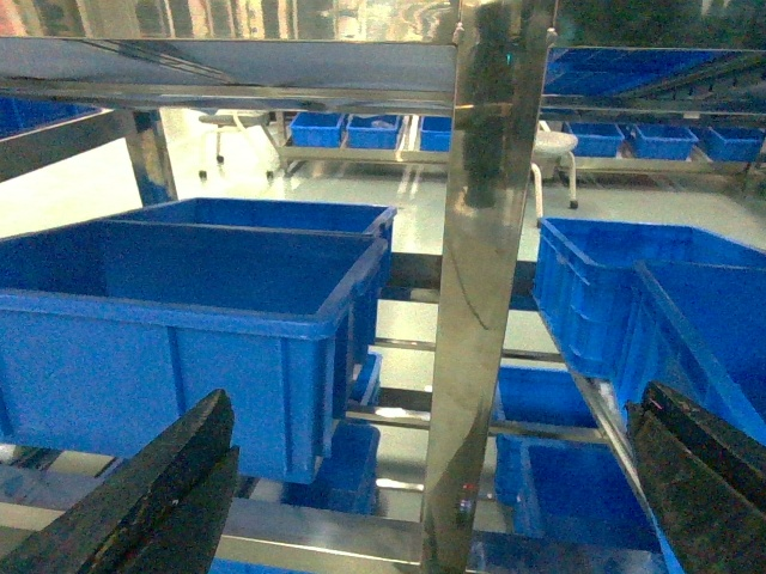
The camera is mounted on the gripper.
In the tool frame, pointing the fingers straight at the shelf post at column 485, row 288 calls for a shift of 4.1 centimeters to the right and 5.7 centimeters down.
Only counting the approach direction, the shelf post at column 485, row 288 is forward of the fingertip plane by 14.9 centimeters.
